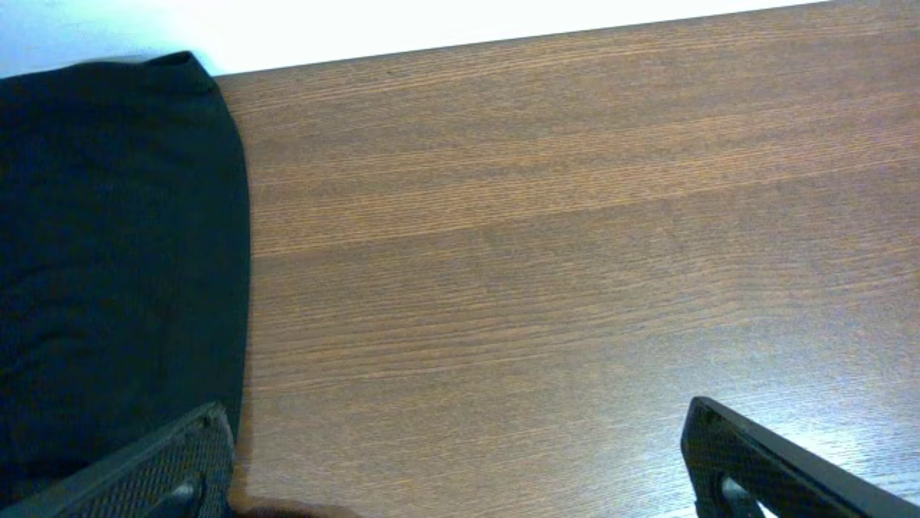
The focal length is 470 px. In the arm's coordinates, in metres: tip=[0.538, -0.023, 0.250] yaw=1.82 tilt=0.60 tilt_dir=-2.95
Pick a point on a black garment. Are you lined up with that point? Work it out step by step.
Black garment: pixel (125, 192)
Going straight down, the gripper lands at: (446, 353)
Gap right in the image: about -0.242 m
Gap up in the image: about 0.116 m
Image right, in the arm's axes = (cos(yaw), sin(yaw)) = (cos(1.82), sin(1.82)) = (-0.247, 0.969)
Image up, in the arm's axes = (-sin(yaw), cos(yaw)) = (-0.969, -0.247)
Move = gap right * image right + gap up * image up = -0.242 * (-0.247, 0.969) + 0.116 * (-0.969, -0.247) = (-0.053, -0.263) m
New position = tip + move = (0.538, -0.023) + (-0.053, -0.263) = (0.485, -0.286) m
Length of the move = sqrt((-0.053)^2 + (-0.263)^2) = 0.268 m
Lined up (within 0.02 m)? 0.268 >= 0.02, so no
